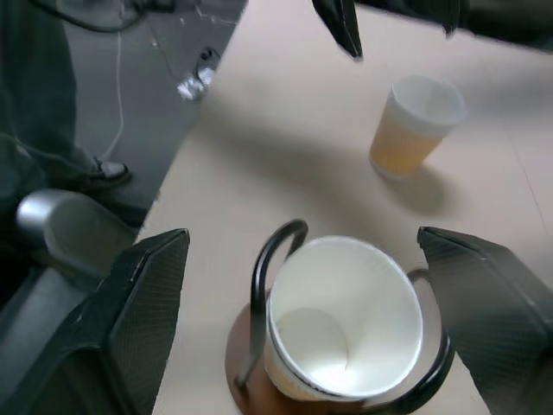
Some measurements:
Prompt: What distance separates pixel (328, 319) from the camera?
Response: The depth is 0.233 metres.

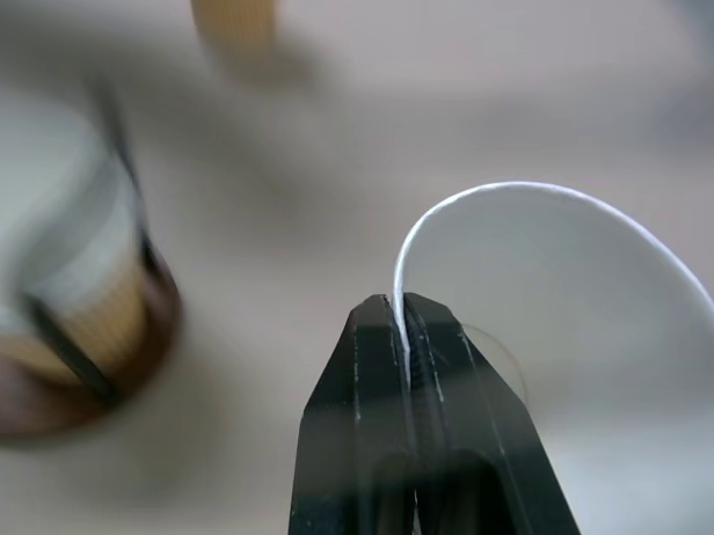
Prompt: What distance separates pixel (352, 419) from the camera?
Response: The depth is 0.061 metres.

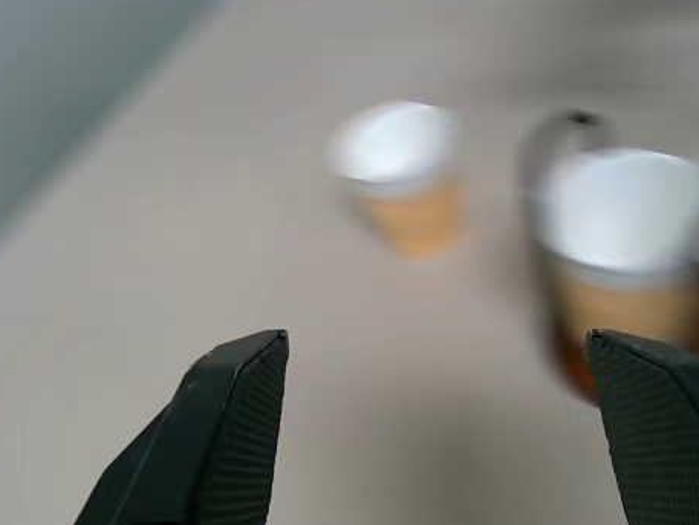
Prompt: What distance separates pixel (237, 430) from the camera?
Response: The depth is 0.073 metres.

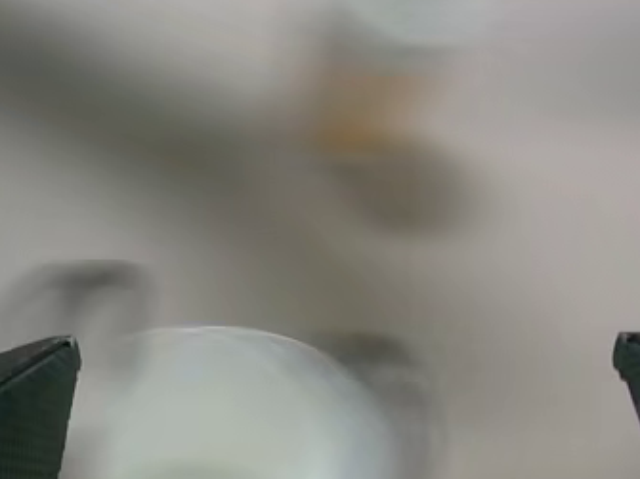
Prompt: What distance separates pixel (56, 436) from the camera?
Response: The depth is 0.090 metres.

